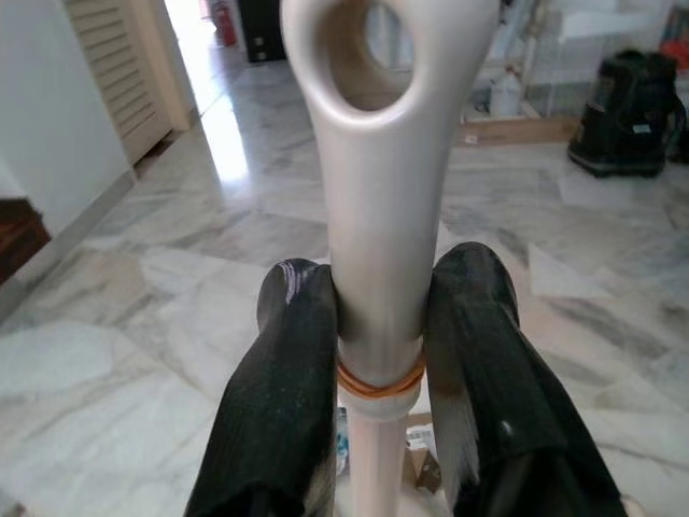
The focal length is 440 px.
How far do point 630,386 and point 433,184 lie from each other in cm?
110.5

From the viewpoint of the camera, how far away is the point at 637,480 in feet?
2.669

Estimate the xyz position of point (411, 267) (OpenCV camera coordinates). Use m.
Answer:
(0.012, 0.002, 0.083)

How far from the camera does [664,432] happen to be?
2.862ft

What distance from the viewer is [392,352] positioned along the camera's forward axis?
98mm

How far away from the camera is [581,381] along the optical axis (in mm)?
972

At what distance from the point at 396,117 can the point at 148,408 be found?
1.116m

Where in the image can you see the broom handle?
[377,194]

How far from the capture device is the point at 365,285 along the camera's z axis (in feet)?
0.278

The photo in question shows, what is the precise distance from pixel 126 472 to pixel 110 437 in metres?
0.105

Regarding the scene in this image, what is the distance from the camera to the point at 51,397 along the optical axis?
41.90 inches

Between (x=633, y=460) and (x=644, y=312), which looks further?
(x=644, y=312)

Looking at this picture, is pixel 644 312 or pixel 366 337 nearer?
pixel 366 337

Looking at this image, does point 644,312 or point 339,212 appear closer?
point 339,212

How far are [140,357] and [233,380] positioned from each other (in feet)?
3.960

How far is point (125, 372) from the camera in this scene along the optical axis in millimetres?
1104

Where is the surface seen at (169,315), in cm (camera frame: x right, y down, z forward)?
(-51.4, 16.7, 126.5)

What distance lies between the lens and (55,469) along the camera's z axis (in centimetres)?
91.4
